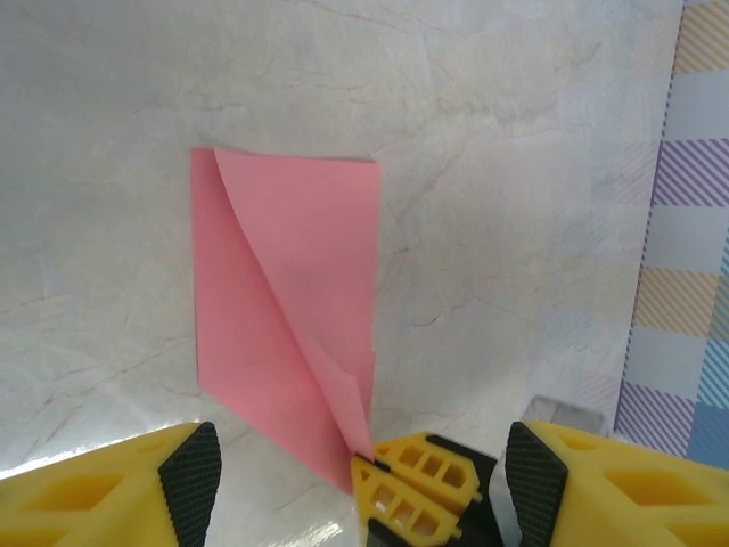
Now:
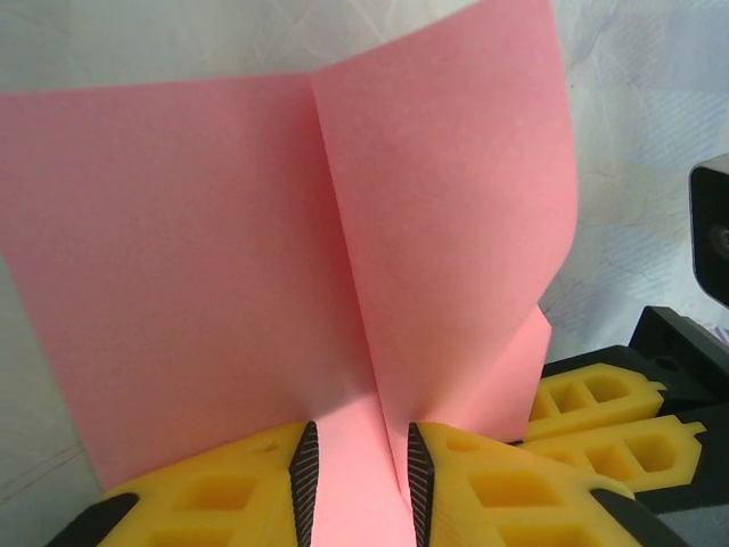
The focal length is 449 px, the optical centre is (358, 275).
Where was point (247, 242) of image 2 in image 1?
[280, 255]
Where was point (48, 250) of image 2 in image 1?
[224, 249]
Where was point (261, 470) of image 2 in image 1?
on the gripper
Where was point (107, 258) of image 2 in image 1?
[238, 254]
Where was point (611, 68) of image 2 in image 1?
[450, 191]
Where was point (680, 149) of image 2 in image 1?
[521, 234]
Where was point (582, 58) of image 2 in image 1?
[430, 188]
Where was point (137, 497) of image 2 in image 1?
on the gripper
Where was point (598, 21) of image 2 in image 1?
[436, 171]
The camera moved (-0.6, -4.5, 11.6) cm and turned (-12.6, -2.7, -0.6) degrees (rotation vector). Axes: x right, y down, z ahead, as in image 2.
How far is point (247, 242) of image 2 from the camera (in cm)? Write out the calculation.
Match in image 1: (280, 255)
Lens distortion: small
With the camera's turn undone = (280, 255) rotated by (12.6, 2.7, 0.6) degrees = (300, 153)
Parallax in y = 153 - 242 = -89 px
Pixels from centre = 153 - 275 = -122 px
Depth = (focal length · move down - pixels from centre · move ahead) / parallax = (449 · (-4.5) - (-122) · 11.6) / (-89) = (-2020.5 - (-1415.2)) / (-89) = -605.3 / (-89) = 6.8 cm
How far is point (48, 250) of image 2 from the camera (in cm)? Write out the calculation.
Match in image 1: (224, 249)
Lens distortion: small
With the camera's turn undone = (224, 249) rotated by (12.6, 2.7, 0.6) degrees = (243, 147)
Parallax in x = 243 - 48 = 195 px
Pixels from centre = 243 - 358 = -115 px
Depth = (focal length · move right - pixels from centre · move ahead) / parallax = (449 · (-0.6) - (-115) · 11.6) / 195 = (-269.4 - (-1334)) / 195 = 1064.6 / 195 = 5.5 cm
